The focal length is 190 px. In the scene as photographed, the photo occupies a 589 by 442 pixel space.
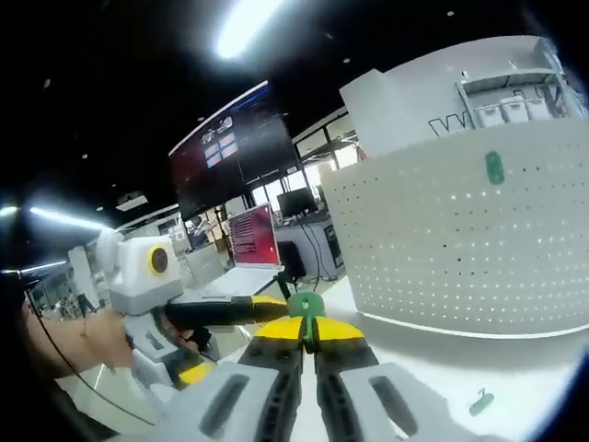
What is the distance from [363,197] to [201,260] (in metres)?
4.064

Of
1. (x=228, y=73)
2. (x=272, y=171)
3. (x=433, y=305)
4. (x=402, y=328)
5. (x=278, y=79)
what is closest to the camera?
(x=433, y=305)

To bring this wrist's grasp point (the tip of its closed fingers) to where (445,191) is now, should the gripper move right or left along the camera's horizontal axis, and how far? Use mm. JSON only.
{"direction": "right", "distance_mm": 197}

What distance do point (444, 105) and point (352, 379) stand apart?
2.906m

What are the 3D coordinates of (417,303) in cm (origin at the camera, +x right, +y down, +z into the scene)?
(22.7, 15.8, 32.9)

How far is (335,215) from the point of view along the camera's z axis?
1.402ft

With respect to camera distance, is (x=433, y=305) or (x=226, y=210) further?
(x=226, y=210)

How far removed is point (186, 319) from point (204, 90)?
2.686 m

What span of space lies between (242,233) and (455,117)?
2726mm

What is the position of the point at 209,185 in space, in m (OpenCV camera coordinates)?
(-0.376, -0.157, 0.679)

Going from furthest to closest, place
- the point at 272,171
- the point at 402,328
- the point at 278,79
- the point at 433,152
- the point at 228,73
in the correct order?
the point at 278,79 → the point at 228,73 → the point at 272,171 → the point at 402,328 → the point at 433,152

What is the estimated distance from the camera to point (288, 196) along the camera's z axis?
2.865m

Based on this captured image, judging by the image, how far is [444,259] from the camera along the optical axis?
0.868 ft

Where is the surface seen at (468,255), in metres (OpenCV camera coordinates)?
(0.258, 0.047, 0.227)

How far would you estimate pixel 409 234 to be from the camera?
30.5cm

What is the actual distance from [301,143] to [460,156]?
481.6cm

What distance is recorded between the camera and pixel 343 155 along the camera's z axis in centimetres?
383.6

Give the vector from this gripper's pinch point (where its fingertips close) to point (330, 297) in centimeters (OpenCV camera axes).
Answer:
(7.0, 18.1, 48.2)

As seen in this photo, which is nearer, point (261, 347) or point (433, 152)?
point (261, 347)

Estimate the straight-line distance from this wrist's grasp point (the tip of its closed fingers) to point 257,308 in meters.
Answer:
0.088

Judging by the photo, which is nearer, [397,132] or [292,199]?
[397,132]

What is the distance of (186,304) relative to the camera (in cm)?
15.5

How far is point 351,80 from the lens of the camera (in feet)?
7.683

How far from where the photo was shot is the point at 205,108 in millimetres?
2142

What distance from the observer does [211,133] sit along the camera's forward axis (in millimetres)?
625

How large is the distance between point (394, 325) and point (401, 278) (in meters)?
0.138

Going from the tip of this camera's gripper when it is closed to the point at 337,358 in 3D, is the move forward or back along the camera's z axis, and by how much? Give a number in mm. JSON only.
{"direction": "back", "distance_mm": 66}
